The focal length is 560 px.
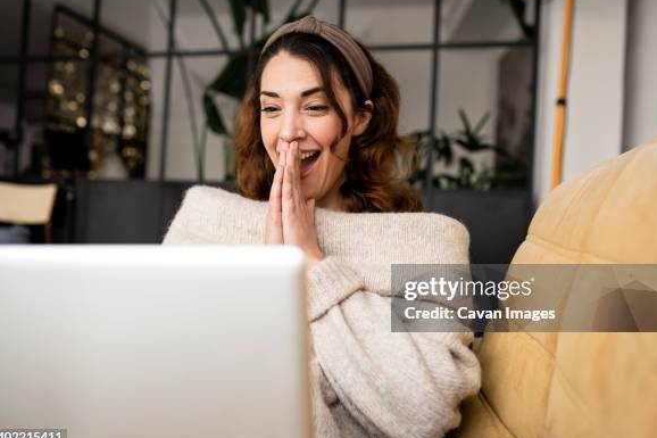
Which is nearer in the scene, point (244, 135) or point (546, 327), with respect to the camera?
point (546, 327)

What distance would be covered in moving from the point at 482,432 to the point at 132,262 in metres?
0.58

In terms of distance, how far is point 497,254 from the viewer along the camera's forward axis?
357 cm

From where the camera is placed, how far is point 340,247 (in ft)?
3.24

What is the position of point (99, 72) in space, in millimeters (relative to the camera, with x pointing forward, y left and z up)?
(6537, 2678, 1714)

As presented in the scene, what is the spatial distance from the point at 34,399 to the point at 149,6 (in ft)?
22.7

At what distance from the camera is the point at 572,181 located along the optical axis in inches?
32.8

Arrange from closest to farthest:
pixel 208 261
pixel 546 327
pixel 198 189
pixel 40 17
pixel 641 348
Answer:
1. pixel 208 261
2. pixel 641 348
3. pixel 546 327
4. pixel 198 189
5. pixel 40 17

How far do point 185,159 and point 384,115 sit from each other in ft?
19.8

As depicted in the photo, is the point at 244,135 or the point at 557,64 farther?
the point at 557,64

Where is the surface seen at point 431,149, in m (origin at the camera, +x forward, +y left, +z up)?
(3.95, -0.73, 0.49)

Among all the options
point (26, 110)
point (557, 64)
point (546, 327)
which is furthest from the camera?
point (26, 110)

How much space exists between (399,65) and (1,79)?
5.97m

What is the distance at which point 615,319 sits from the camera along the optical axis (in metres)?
0.54

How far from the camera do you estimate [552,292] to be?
2.33 feet

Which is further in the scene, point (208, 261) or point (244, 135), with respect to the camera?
point (244, 135)

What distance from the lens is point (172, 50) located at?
4352 millimetres

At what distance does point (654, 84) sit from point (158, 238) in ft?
11.0

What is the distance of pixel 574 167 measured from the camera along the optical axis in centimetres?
310

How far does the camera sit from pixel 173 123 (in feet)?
22.8

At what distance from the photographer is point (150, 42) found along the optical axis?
6.74 metres

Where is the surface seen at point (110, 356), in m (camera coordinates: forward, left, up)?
(0.40, 0.15, -0.10)

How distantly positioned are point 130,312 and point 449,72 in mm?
6507
